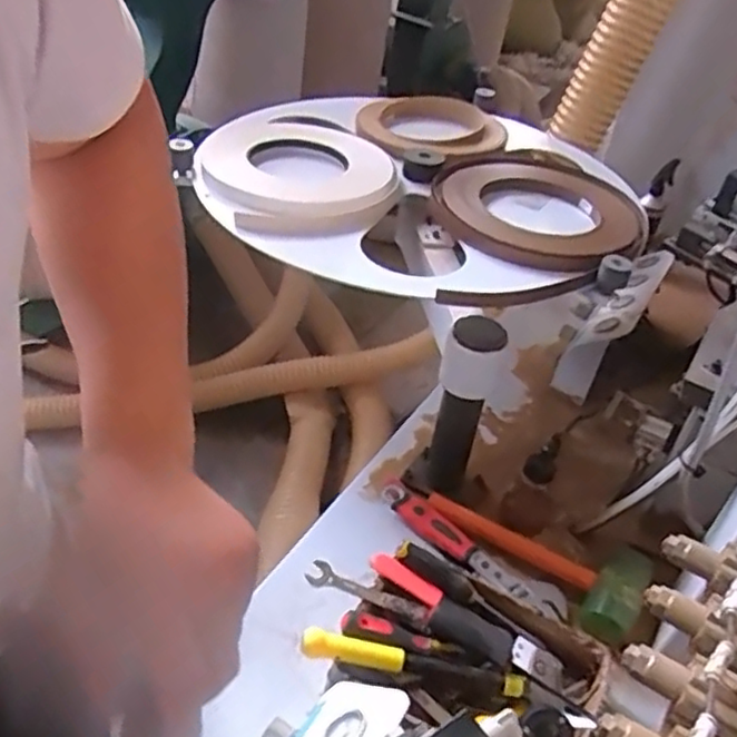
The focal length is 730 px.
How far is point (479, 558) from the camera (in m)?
1.001
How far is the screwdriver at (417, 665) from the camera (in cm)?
81.0
